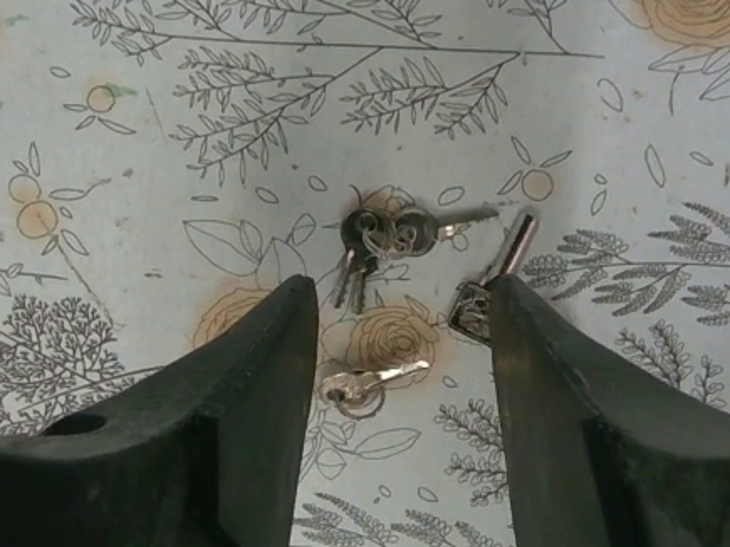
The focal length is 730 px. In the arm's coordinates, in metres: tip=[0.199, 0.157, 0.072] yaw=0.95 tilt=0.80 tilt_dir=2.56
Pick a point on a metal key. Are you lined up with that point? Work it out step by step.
Metal key: at (470, 302)
Going straight down, the gripper lands at: (414, 248)
Offset right in the picture ~ 0.017 m
Offset up in the picture ~ -0.016 m
Picture right, in the arm's axes = (cos(yaw), sin(yaw)) = (cos(0.95), sin(0.95)) = (0.582, 0.813)
Picture up, in the arm's axes = (-sin(yaw), cos(yaw)) = (-0.813, 0.582)
Move = offset right * picture right + offset up * picture up = 0.017 * (0.582, 0.813) + (-0.016) * (-0.813, 0.582) = (0.023, 0.005) m
Goal = tip + move = (0.199, 0.157) + (0.023, 0.005) = (0.222, 0.162) m
Length of the move = sqrt(0.023**2 + 0.005**2) = 0.024 m
Lined up (within 0.02 m)? 0.024 >= 0.02, so no
